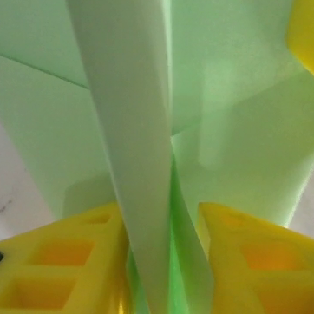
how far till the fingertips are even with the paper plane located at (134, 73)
About 1.0 cm.
